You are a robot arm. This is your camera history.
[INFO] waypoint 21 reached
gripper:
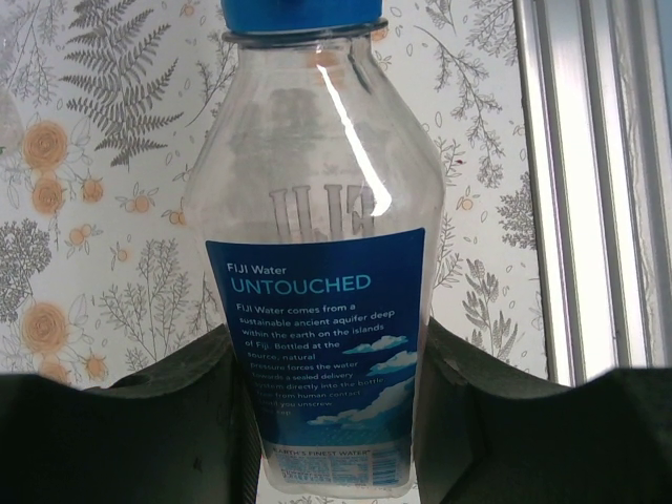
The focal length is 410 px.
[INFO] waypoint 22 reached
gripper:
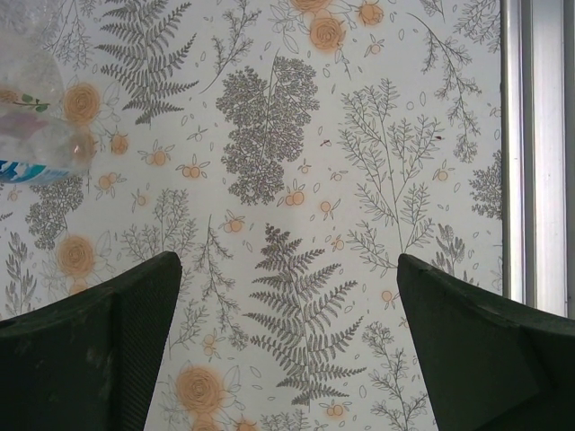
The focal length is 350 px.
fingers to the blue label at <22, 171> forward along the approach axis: 5.1 inches
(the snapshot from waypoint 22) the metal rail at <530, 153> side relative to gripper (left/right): right
